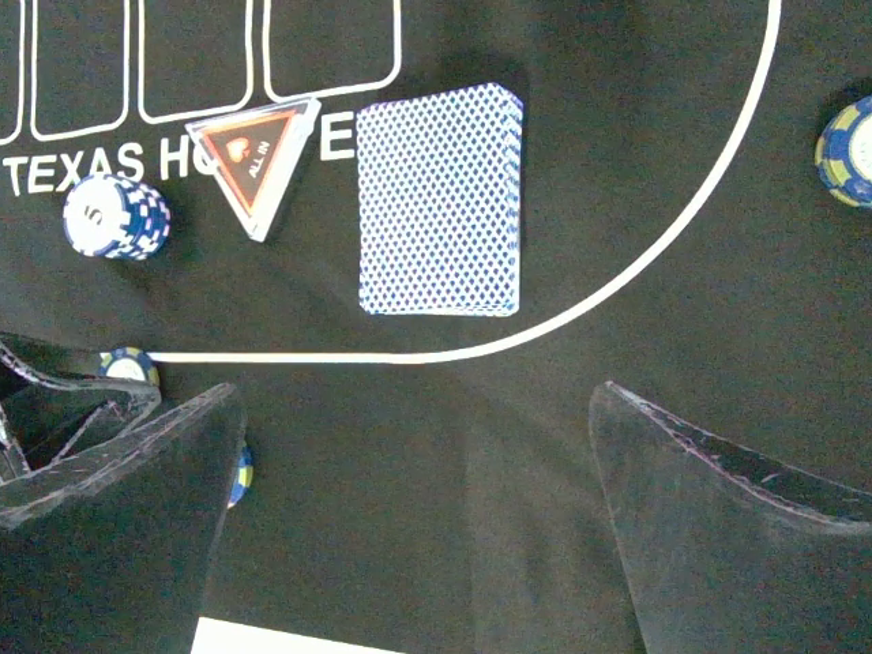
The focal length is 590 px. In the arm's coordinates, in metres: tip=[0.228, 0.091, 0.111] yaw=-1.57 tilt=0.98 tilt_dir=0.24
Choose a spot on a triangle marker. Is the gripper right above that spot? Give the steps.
Triangle marker: pixel (252, 142)
Going straight down, the gripper lands at: (501, 381)
Offset right in the image ≈ -0.116 m
Offset up in the image ≈ 0.114 m
Image right, in the arm's axes = (cos(yaw), sin(yaw)) = (cos(-1.57), sin(-1.57)) = (0.001, -1.000)
Image up, in the arm's axes = (-sin(yaw), cos(yaw)) = (1.000, 0.001)
Move = offset right × image right + offset up × image up = -0.116 × (0.001, -1.000) + 0.114 × (1.000, 0.001) = (0.114, 0.116) m
New position = tip + move = (0.228, 0.091) + (0.114, 0.116) = (0.342, 0.207) m
Length of the move = √(0.114² + 0.116²) = 0.163 m
Lined up (within 0.02 m)? 0.163 ≥ 0.02, so no
